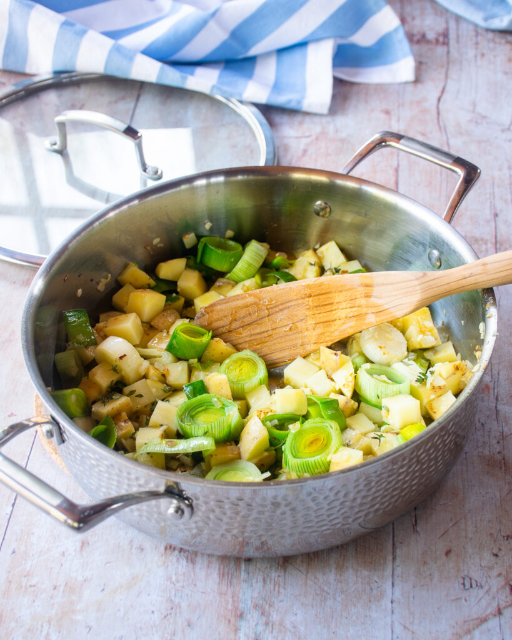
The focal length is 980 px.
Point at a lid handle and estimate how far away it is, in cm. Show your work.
Pixel: (104, 124)
Edges: (54, 117), (160, 169)
Span in the image = sqrt((160 - 54)^2 + (169 - 117)^2) = 118 px
True span: about 8.3 cm
Depth = focal length * true span / span in the image = 980 * 8.3 / 118 = 68.9 cm
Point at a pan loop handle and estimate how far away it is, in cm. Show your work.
Pixel: (427, 154)
Edges: (368, 141), (474, 182)
Span in the image = sqrt((474 - 368)^2 + (182 - 141)^2) = 114 px
True span: about 7.4 cm
Depth = focal length * true span / span in the image = 980 * 7.4 / 114 = 63.6 cm
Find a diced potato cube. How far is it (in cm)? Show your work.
Pixel: (121, 357)
Edges: (103, 341), (140, 375)
Span in the image = sqrt((140 - 103)^2 + (375 - 341)^2) = 50 px
True span: about 3.2 cm
Depth = focal length * true span / span in the image = 980 * 3.2 / 50 = 62.7 cm
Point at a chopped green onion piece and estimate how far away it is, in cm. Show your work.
Pixel: (179, 446)
Edges: (135, 453), (214, 442)
Span in the image = sqrt((214 - 135)^2 + (453 - 442)^2) = 80 px
True span: about 4.5 cm
Depth = focal length * true span / span in the image = 980 * 4.5 / 80 = 55.1 cm
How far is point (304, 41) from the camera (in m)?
0.848
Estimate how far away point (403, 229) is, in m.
0.643
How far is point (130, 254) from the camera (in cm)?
66.4
